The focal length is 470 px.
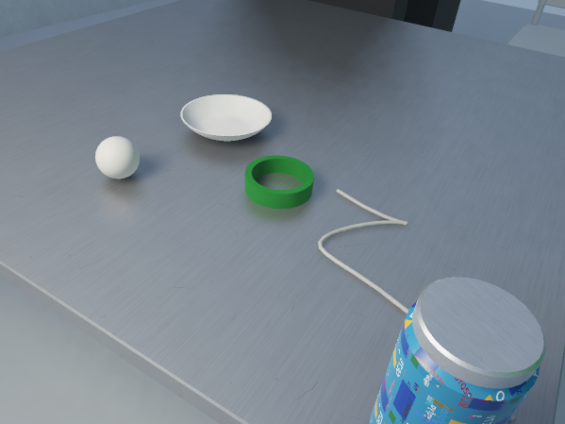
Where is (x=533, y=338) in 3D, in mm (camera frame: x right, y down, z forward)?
(149, 75, 282)

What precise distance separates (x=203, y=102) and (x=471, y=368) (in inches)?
25.28

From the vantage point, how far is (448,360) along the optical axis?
0.270 metres

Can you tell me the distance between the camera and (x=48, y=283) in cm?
48.6

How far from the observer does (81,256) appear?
52.1 cm

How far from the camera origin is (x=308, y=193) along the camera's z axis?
625 mm

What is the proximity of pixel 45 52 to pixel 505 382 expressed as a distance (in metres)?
1.040

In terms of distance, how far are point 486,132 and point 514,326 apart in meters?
0.613

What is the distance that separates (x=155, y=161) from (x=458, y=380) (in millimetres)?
526

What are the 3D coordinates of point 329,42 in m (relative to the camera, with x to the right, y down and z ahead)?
(0.114, -0.409, 1.144)

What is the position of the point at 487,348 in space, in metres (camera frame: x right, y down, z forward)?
(0.118, 0.079, 0.274)

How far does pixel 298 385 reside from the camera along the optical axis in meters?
0.415

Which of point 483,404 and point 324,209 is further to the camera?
point 324,209

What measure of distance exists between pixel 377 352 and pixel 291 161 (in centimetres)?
30.6

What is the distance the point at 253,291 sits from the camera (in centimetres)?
49.8

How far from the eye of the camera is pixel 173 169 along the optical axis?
669 mm

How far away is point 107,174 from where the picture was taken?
618mm

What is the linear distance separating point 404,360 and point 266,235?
0.956ft

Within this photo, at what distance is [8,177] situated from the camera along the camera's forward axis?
2.060 ft
